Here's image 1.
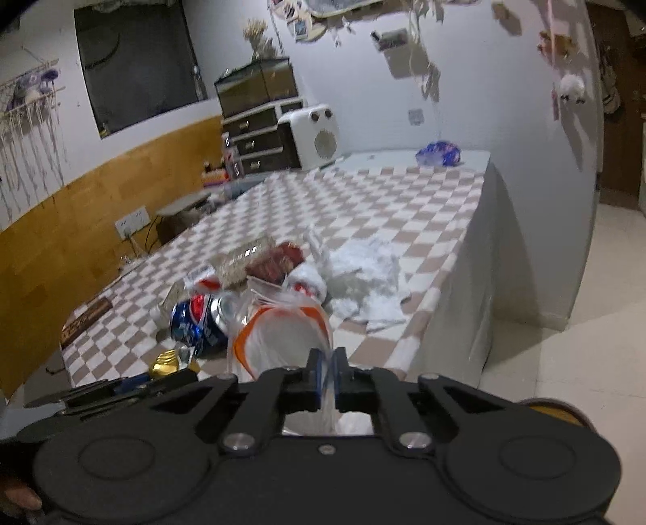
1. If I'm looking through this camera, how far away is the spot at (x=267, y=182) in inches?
About 39.1 in.
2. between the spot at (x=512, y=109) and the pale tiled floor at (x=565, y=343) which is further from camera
The pale tiled floor at (x=565, y=343).
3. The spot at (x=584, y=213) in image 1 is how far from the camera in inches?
About 30.0 in.
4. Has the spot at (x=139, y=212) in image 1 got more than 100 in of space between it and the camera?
No.
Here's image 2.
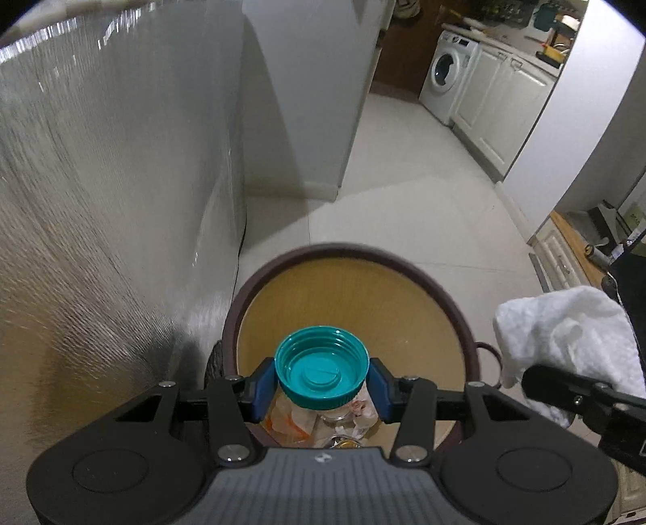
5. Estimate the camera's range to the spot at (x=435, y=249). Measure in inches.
About 44.4 in.
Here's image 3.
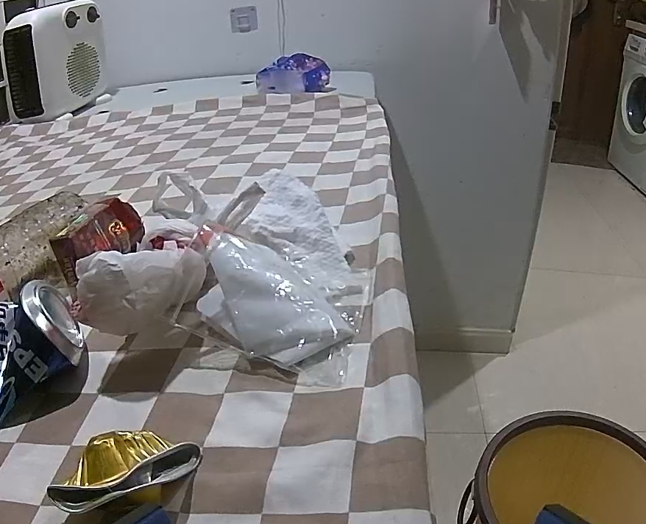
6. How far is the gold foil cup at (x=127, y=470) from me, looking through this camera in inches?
About 8.8 in.
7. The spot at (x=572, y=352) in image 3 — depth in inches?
About 57.7 in.
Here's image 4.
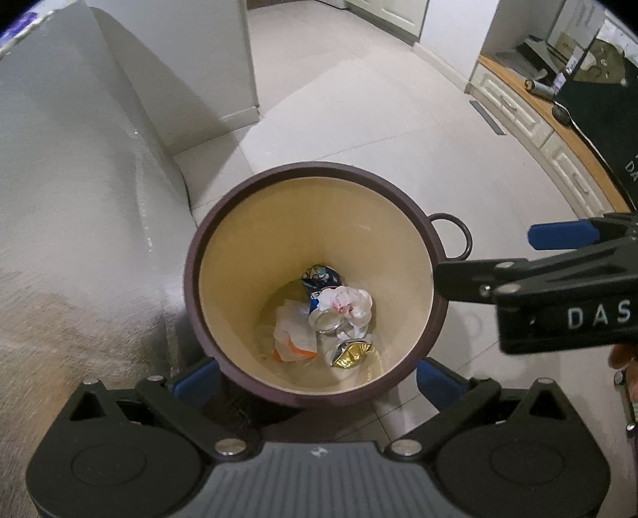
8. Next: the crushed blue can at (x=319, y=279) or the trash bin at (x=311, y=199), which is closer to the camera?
The trash bin.
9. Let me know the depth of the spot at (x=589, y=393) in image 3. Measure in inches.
About 52.0 in.
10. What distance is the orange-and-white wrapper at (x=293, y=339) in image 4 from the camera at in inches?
About 18.2 in.
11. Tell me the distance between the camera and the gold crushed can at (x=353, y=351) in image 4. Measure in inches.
About 18.3 in.
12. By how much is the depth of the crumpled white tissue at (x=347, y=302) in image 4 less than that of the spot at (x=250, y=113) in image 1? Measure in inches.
24.6 in.
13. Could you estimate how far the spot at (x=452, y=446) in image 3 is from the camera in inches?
About 46.7 in.
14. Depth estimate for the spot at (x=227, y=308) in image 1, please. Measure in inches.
About 14.0 in.
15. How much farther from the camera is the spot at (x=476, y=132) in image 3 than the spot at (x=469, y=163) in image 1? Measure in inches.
17.2 in.
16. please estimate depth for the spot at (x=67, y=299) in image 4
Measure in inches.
About 7.2 in.
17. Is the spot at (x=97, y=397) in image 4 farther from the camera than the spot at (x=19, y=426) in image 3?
No.
